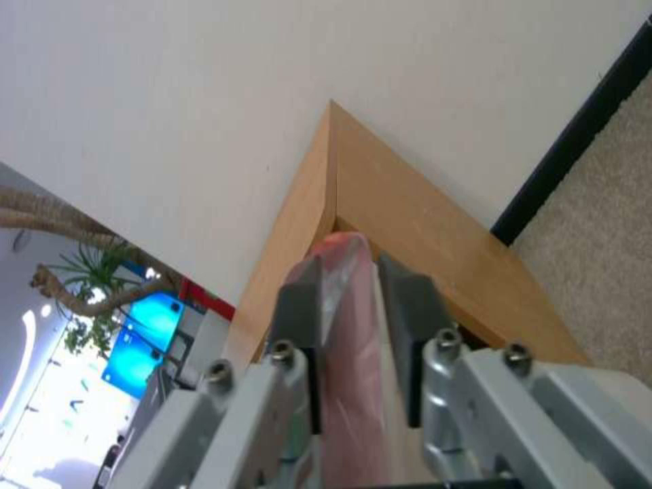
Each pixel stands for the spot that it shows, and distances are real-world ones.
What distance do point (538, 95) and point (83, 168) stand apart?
0.867 metres

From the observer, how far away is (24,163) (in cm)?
64.4

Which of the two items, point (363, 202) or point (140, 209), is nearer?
point (363, 202)

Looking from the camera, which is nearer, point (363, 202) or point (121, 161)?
point (363, 202)

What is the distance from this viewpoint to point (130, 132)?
0.618 metres

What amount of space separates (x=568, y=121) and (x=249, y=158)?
1.982 ft

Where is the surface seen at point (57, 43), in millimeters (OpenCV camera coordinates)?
(-460, -259, 561)

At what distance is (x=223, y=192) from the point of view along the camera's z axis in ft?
2.174

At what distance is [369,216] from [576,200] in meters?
0.505

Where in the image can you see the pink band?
(347,327)

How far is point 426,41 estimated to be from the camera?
1.854 feet

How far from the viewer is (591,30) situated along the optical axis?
562 mm

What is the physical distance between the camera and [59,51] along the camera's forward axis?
565mm

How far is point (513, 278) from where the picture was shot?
0.529m

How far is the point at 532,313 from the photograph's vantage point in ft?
1.520

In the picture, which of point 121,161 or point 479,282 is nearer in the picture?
point 479,282

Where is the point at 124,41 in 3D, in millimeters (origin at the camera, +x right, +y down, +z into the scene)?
(-345, -262, 560)

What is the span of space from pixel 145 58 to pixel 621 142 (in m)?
0.832
